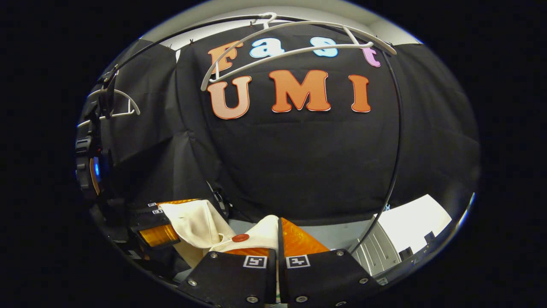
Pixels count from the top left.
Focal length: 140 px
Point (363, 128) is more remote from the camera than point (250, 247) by 59.9 centimetres.
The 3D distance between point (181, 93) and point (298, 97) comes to 76.8 centimetres.
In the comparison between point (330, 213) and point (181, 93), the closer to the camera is point (181, 93).
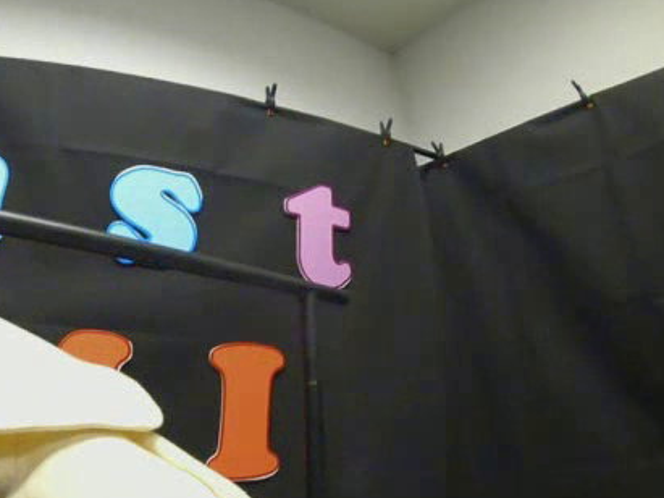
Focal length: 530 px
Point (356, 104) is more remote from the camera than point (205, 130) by 133.8 centimetres.
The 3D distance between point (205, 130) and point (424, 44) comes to 204.9 centimetres.
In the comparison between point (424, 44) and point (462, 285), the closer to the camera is point (462, 285).
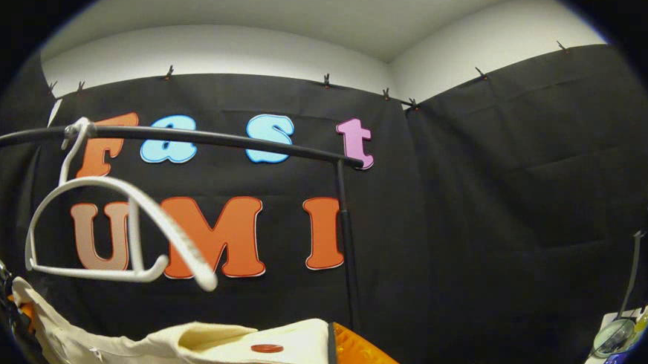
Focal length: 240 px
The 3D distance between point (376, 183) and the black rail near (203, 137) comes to 93.4 centimetres.
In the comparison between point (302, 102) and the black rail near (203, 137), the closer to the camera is the black rail near (203, 137).
